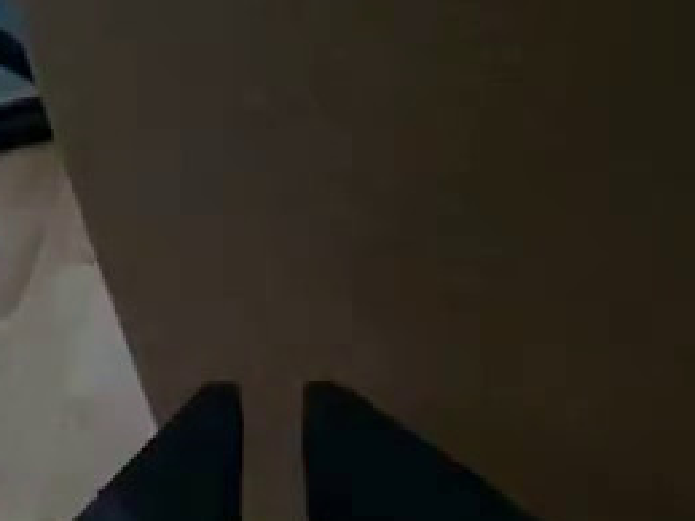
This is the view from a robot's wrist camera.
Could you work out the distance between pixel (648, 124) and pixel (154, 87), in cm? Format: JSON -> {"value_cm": 5.5}
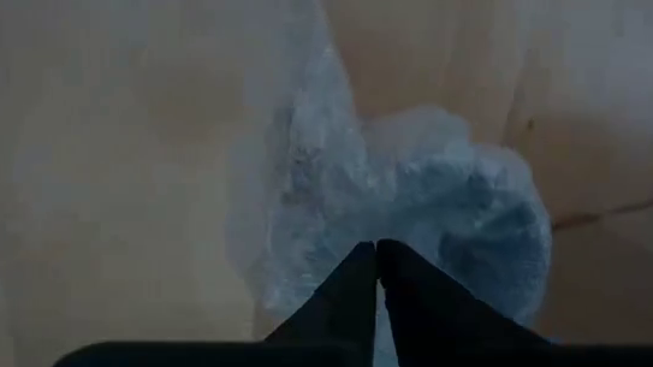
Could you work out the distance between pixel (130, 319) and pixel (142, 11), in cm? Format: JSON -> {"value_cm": 16.5}
